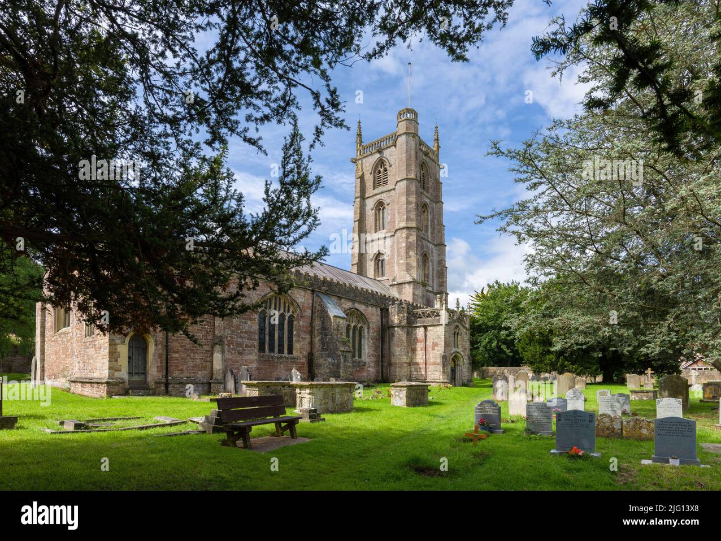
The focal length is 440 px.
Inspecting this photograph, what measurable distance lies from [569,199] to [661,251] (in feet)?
9.71

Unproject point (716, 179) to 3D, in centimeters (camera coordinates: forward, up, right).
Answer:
(1000, 207, 810)

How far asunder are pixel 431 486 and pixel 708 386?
23.0 metres

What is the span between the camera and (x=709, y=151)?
509 centimetres

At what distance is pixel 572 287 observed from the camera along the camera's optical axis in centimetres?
1431

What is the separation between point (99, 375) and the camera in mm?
15449

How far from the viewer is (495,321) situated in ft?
150

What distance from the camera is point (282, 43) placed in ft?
20.6

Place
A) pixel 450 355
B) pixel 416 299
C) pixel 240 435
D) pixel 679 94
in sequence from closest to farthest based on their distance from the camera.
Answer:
pixel 679 94, pixel 240 435, pixel 450 355, pixel 416 299

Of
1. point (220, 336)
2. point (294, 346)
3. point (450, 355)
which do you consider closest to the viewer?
point (220, 336)

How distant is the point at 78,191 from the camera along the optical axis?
4.95 metres

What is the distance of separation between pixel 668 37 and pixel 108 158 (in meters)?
12.3

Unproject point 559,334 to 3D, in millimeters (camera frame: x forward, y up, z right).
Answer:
(16260, -2386, 7356)

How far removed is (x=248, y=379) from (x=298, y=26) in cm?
1599

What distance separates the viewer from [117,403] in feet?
43.1

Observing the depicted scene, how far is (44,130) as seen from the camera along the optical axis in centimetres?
466

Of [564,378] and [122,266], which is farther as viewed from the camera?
[564,378]

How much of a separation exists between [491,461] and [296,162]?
5990mm

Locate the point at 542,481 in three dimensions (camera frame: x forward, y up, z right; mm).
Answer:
(6335, -3050, 2630)

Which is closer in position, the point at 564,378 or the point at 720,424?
the point at 720,424

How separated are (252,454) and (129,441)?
2.49m

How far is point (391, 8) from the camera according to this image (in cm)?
597

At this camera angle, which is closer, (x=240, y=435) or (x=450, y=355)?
(x=240, y=435)
